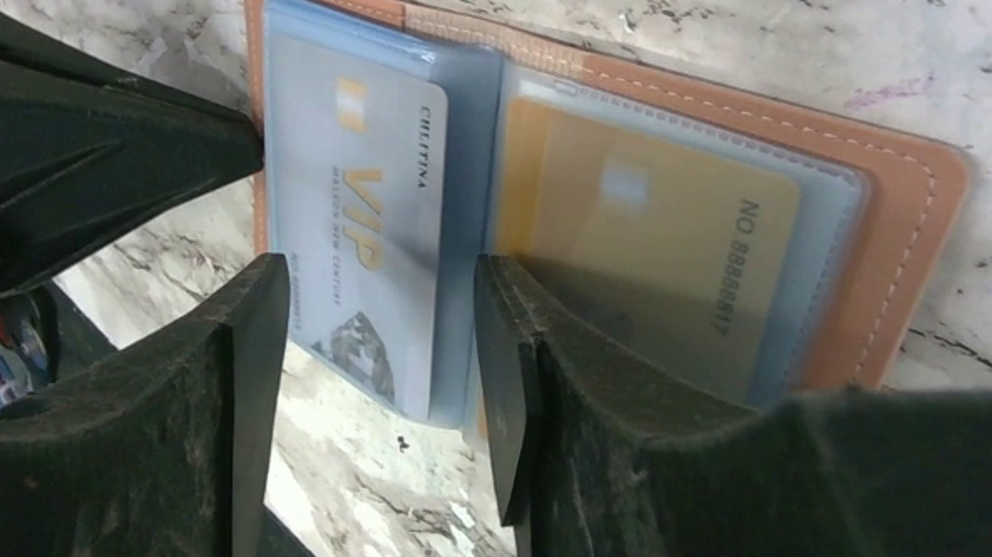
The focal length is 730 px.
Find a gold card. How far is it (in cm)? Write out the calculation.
Location: (644, 223)
Endpoints: (500, 211), (772, 291)
Apparent span = √((772 − 500)² + (291 − 211)²) = 284 px
Physical span ≈ 5.2 cm
Distance from the camera = focal length × physical span ÷ apparent span = 730 × 5.2 ÷ 284 = 13.4 cm
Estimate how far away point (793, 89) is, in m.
0.111
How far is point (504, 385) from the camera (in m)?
0.102
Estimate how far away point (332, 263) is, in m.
0.181
